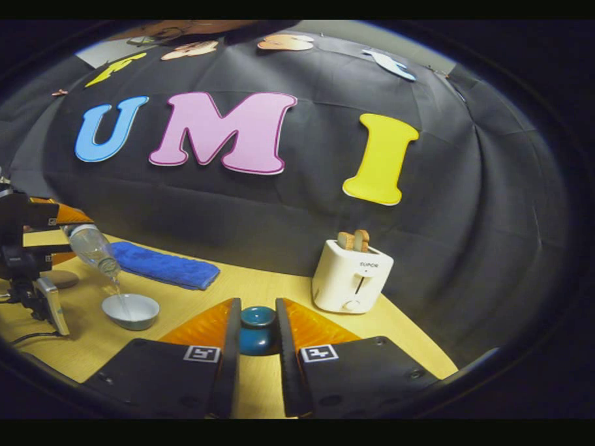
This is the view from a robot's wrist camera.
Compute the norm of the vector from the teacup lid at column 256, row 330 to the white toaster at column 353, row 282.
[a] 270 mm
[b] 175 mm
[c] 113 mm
[a] 270 mm
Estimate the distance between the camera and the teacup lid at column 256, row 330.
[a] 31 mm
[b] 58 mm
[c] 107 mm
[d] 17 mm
[c] 107 mm
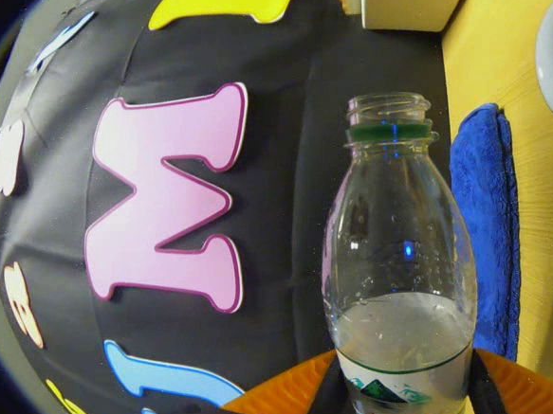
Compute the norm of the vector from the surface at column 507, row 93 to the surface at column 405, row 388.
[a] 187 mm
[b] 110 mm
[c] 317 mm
[c] 317 mm
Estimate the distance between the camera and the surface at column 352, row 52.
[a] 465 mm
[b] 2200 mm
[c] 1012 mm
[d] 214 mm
[a] 465 mm
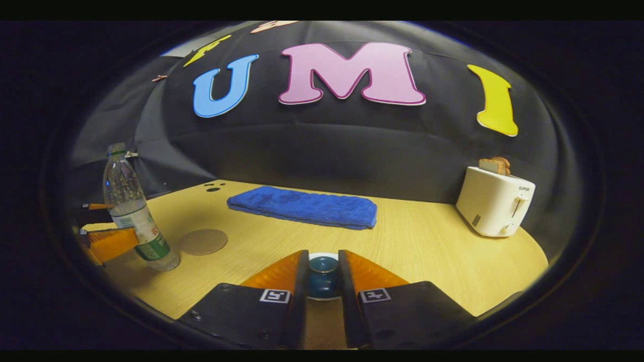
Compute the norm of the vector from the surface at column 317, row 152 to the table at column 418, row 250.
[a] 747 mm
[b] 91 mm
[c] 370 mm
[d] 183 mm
[c] 370 mm
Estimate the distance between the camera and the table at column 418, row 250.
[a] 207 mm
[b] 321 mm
[a] 207 mm
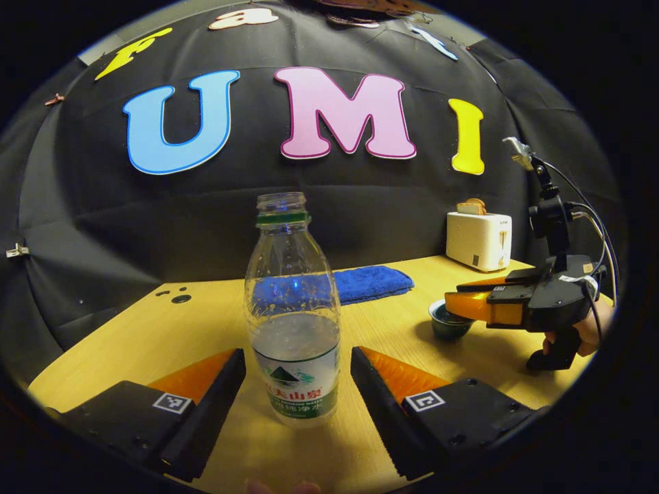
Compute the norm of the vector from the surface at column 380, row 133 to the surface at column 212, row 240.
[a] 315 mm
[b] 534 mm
[b] 534 mm
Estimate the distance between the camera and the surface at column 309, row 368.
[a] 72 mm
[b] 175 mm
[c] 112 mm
[c] 112 mm
